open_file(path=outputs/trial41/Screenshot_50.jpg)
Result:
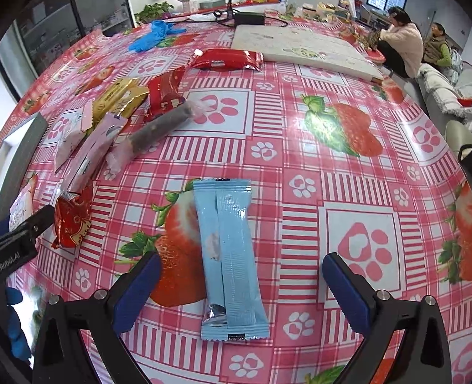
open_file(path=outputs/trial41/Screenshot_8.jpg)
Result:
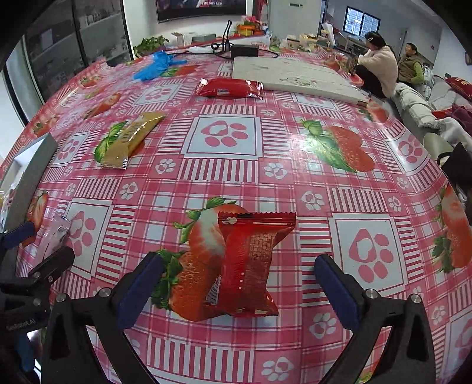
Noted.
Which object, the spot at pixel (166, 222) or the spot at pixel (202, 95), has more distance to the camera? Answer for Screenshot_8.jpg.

spot at pixel (202, 95)

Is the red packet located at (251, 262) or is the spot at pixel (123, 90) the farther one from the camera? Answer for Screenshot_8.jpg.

spot at pixel (123, 90)

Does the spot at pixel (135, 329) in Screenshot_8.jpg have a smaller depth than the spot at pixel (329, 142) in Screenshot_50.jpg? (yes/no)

yes

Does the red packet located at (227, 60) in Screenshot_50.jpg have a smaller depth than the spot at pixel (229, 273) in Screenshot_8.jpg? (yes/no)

no

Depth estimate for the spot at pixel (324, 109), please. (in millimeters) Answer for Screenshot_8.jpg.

213

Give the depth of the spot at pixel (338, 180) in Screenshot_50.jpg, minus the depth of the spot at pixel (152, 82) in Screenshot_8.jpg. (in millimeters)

-143

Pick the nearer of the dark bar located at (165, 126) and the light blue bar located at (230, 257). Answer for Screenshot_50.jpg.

light blue bar

